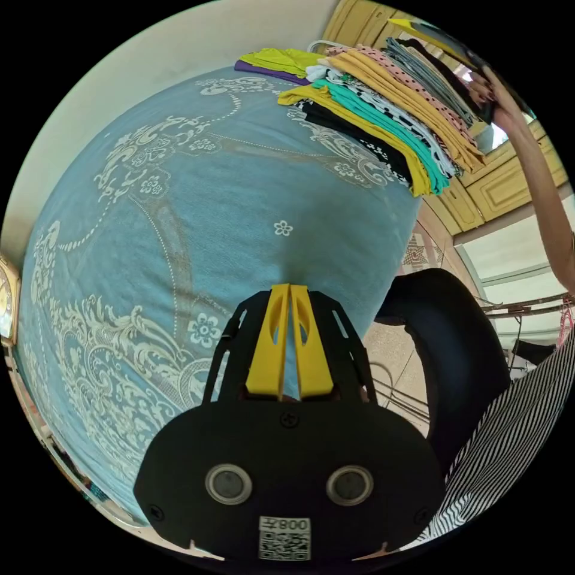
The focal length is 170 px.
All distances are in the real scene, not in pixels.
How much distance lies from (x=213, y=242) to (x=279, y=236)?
0.248 ft

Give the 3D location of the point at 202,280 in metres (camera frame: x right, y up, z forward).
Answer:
(-0.097, 0.013, 0.169)

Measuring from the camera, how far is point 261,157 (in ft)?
0.633

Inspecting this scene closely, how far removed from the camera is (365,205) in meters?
0.205

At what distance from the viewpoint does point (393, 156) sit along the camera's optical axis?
0.689ft

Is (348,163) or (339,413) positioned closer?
(339,413)

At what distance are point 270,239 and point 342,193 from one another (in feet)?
0.403

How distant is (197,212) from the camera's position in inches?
6.85

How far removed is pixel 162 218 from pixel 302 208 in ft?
0.596

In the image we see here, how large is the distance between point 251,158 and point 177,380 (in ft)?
1.005

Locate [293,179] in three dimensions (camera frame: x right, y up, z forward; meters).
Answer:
(0.004, 0.150, 0.195)

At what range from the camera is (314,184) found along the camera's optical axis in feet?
0.650

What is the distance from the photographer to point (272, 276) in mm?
179

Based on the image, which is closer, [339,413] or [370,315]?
[339,413]

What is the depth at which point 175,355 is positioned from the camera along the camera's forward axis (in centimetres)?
15.7

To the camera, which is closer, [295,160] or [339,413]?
[339,413]

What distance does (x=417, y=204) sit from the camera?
222mm

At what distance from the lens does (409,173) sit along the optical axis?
214mm

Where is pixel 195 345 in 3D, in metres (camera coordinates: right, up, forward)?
(-0.105, -0.058, 0.162)

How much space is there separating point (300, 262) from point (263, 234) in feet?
0.173

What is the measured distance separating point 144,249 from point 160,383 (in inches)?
6.63
